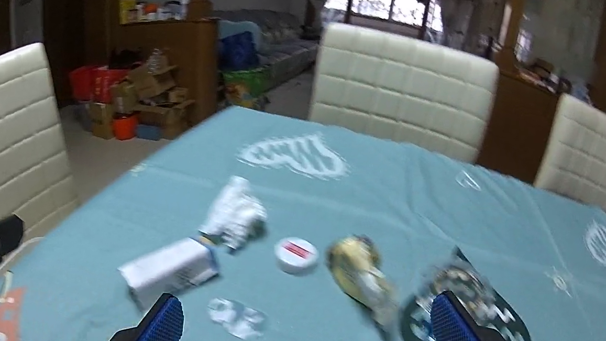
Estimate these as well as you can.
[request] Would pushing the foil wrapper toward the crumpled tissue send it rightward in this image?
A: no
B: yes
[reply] A
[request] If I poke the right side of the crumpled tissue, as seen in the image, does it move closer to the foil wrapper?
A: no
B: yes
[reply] A
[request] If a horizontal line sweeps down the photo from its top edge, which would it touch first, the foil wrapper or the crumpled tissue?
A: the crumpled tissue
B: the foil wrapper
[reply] A
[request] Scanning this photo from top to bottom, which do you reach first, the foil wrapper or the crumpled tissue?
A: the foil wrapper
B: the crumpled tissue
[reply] B
